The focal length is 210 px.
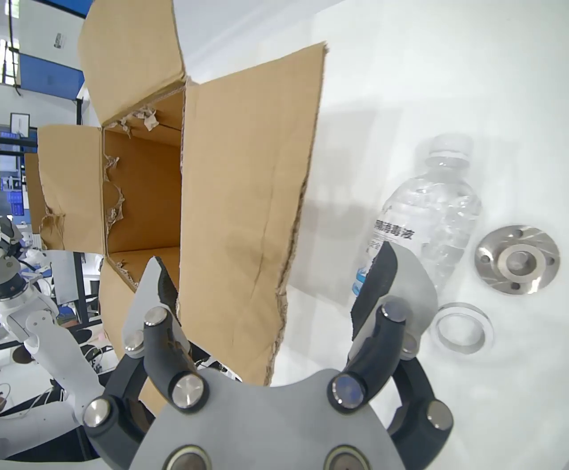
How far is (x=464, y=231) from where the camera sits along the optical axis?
0.163 m

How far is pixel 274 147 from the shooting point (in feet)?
0.414

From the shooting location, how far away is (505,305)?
169 mm

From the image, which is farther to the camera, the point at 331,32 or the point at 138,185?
the point at 138,185

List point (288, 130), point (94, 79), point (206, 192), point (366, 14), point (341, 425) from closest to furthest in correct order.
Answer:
point (341, 425) → point (288, 130) → point (206, 192) → point (366, 14) → point (94, 79)

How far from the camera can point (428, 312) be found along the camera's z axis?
0.245 feet

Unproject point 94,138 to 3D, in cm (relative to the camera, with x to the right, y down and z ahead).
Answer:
(-33.1, -17.2, 36.4)

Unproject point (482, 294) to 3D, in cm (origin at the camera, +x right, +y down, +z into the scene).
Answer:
(17.9, 5.3, 18.0)

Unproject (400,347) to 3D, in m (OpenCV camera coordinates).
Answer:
(0.038, 0.036, 0.066)

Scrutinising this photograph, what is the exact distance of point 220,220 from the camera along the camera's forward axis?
0.532 ft

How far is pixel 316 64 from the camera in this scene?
0.105m

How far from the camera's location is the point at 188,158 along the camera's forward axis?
17.8 centimetres

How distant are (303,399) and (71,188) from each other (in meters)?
0.514

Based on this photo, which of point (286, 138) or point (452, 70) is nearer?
point (286, 138)

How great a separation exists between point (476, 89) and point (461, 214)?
0.381 ft

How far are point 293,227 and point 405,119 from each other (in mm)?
184

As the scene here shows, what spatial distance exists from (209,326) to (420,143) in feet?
0.864

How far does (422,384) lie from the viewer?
7.1cm

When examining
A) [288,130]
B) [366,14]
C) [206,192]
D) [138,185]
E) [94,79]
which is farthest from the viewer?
[138,185]

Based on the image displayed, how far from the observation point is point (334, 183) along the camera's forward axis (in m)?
0.264

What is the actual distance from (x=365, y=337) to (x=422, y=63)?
0.260m

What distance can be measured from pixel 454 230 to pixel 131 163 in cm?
51.6
